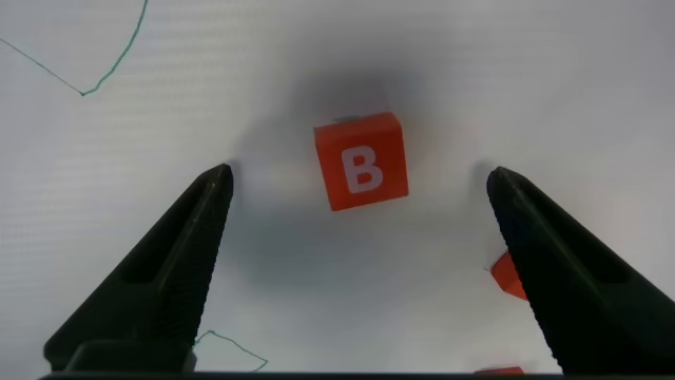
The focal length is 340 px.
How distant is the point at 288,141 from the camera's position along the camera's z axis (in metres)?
0.130

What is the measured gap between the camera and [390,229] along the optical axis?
0.502ft

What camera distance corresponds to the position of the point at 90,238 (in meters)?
0.143

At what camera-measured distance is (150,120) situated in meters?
0.122

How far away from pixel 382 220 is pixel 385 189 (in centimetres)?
2.9

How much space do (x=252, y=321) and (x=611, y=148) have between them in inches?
7.17

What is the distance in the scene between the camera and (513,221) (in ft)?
0.352

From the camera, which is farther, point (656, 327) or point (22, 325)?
point (22, 325)

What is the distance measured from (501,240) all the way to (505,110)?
6.4 cm

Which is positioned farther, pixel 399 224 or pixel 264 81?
pixel 399 224

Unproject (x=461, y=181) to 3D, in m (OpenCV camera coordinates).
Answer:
(0.055, -0.003, 0.144)

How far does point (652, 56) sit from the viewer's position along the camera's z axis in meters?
0.125

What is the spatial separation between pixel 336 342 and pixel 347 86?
0.450 ft

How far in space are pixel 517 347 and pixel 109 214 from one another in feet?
0.748

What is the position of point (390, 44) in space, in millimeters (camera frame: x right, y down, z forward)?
(20, -49, 116)

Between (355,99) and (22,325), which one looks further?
(22,325)

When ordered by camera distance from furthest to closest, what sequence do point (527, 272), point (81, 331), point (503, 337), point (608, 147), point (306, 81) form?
point (503, 337) → point (608, 147) → point (306, 81) → point (527, 272) → point (81, 331)

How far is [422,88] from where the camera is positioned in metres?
0.124

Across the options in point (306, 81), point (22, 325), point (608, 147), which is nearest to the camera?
point (306, 81)

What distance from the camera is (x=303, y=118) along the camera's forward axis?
0.414ft

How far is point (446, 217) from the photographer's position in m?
0.152

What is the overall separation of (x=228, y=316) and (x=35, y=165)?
104 mm

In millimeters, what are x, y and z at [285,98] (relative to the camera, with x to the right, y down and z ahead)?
(-16, -32, 122)
